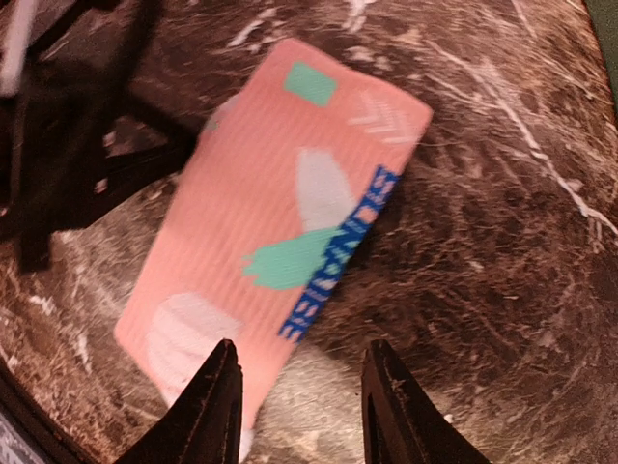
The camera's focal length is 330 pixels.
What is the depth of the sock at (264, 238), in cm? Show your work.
Real span ~ 8.6 cm
Opposite edges: (178, 190), (338, 279)
Span in pixels = sqrt((338 - 178)**2 + (279 - 190)**2) = 183 px
Distance = focal length * real span / span in pixels = 330 * 8.6 / 183 = 15.5 cm
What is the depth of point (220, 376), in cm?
6.0
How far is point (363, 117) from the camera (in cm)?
14.0
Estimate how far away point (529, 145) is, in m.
0.160
